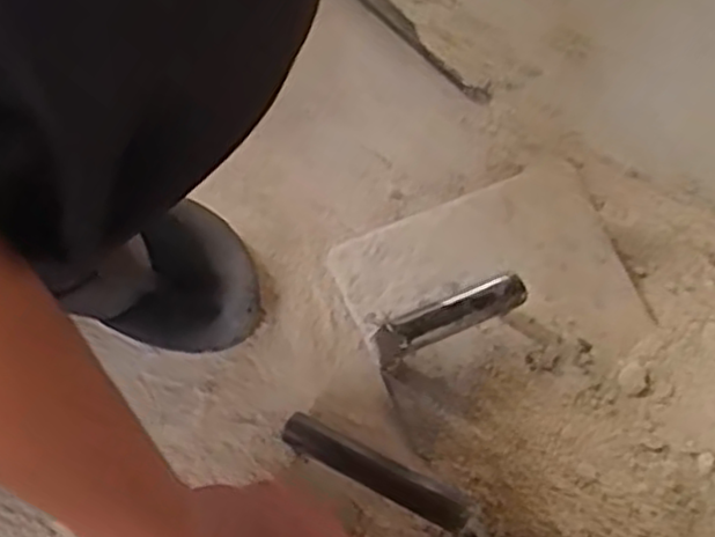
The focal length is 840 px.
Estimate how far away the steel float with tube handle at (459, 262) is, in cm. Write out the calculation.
Edge pixels: (369, 351), (607, 234)
Actual size: about 19.0 cm
Apparent size = sqrt((607 - 369)^2 + (351 - 234)^2) = 265 px
Depth = focal length * actual size / apparent size = 840 * 19.0 / 265 = 60.2 cm
